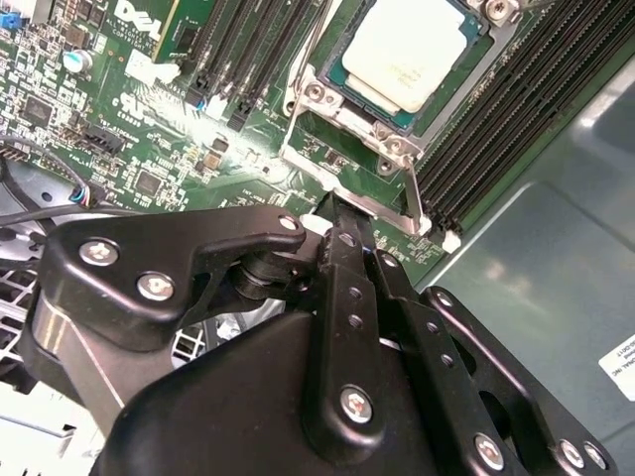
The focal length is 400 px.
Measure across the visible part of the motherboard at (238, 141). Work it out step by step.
Physical span: about 25.6 cm
Endpoints: (35, 141), (548, 141)
Span in pixels = 548 - 35 = 513 px
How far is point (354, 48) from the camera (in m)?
0.167
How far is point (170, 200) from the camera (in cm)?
21.1
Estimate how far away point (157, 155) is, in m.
0.198
